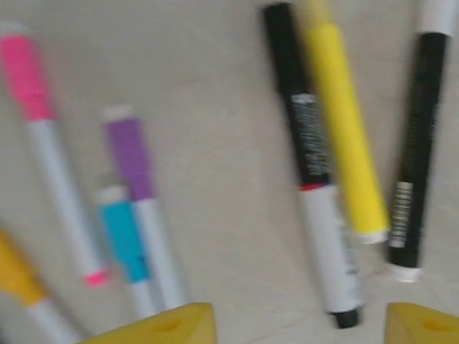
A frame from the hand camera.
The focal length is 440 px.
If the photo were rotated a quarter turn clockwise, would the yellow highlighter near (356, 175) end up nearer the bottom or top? bottom
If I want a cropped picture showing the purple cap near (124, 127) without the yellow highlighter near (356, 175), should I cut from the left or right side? right
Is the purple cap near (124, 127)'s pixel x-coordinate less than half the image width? yes
